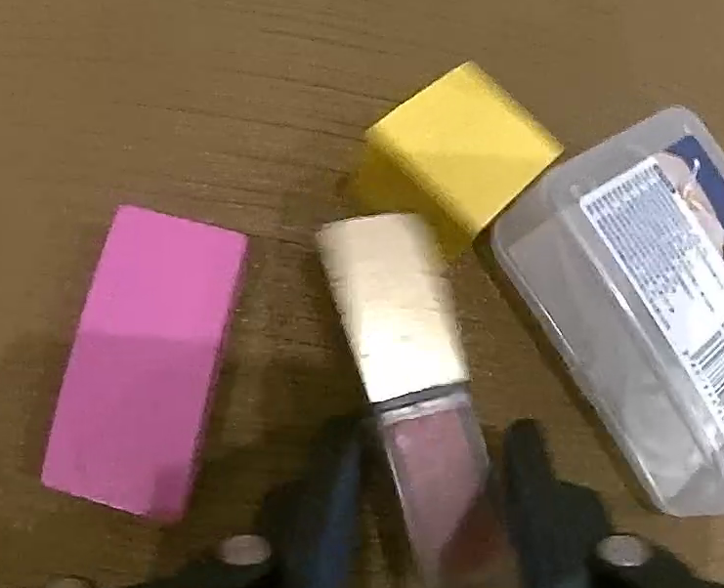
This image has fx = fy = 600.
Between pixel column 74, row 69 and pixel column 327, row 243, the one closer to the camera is pixel column 327, row 243.
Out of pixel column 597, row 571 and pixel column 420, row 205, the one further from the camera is pixel column 420, row 205.
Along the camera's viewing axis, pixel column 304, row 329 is 13cm out.
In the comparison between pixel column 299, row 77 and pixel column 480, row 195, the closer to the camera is pixel column 480, row 195.
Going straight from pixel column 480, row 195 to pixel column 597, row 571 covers 8cm.
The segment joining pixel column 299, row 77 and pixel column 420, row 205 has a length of 6cm.
